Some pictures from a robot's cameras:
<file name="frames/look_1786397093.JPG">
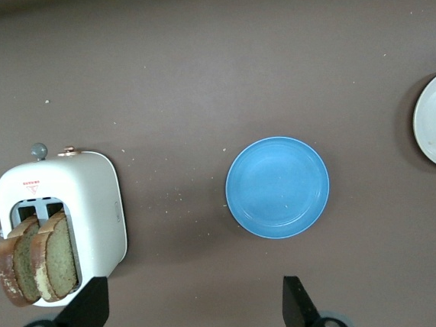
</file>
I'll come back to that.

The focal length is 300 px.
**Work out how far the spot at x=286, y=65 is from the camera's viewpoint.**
It's 56.1 centimetres away.

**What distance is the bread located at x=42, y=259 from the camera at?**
That's 36.0 centimetres.

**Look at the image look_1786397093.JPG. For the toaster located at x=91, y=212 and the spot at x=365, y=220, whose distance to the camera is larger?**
The spot at x=365, y=220 lies farther out.

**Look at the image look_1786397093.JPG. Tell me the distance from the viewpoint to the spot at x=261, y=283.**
Estimated at 61.1 centimetres.

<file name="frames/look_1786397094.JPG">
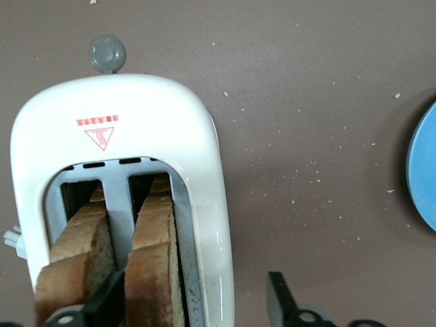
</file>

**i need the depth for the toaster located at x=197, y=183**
17.8 centimetres, roughly.

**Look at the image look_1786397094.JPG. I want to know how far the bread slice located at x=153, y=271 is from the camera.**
Somewhere near 12.3 centimetres.

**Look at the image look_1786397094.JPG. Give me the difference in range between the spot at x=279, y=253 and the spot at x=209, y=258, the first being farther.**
Close to 17.2 centimetres.

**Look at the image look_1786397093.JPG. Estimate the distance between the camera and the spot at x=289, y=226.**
The spot at x=289, y=226 sits about 58.6 centimetres away.

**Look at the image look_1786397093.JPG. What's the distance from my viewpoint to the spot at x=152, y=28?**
Maybe 54.7 centimetres.

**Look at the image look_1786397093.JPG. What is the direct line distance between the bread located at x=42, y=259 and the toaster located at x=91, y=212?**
It's about 9.6 centimetres.

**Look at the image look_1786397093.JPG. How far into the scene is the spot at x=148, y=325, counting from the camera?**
I'd estimate 61.8 centimetres.

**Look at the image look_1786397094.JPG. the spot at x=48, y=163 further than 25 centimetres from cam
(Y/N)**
N

